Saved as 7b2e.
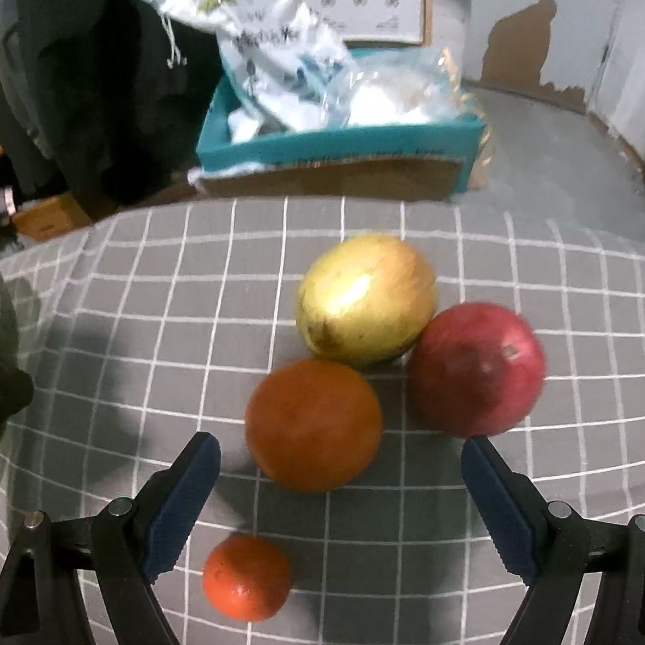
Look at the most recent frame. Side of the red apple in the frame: right.
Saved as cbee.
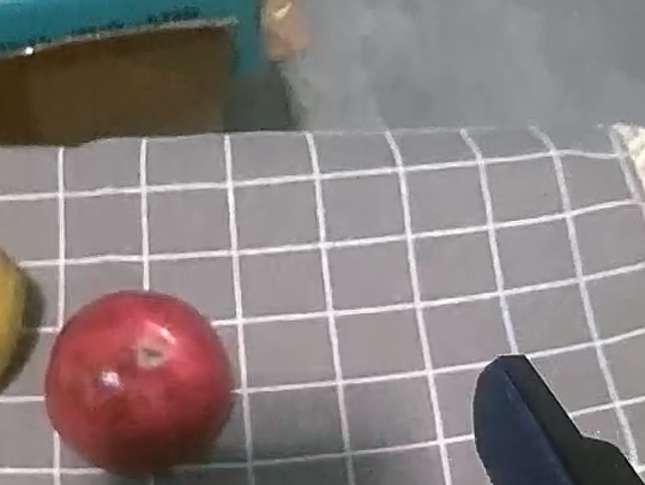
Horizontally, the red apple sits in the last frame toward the left.
